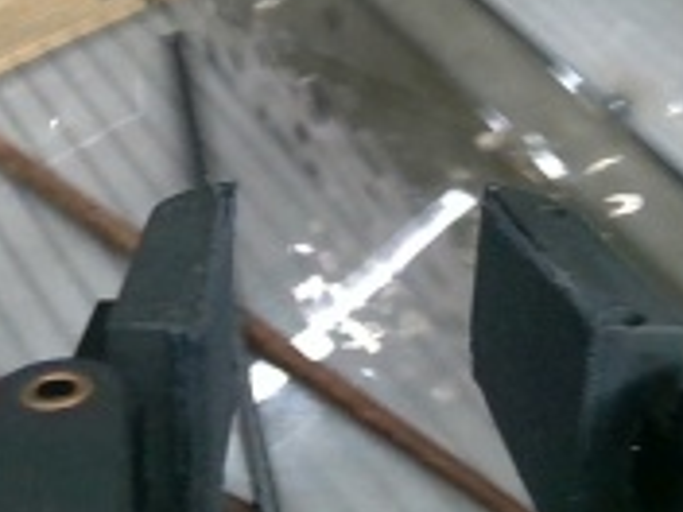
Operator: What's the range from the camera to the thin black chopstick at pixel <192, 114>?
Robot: 24.3 centimeters.
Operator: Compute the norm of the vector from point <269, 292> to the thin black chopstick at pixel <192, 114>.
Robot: 6.2 centimeters.
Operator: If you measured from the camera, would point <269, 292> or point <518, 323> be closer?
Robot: Point <518, 323>.
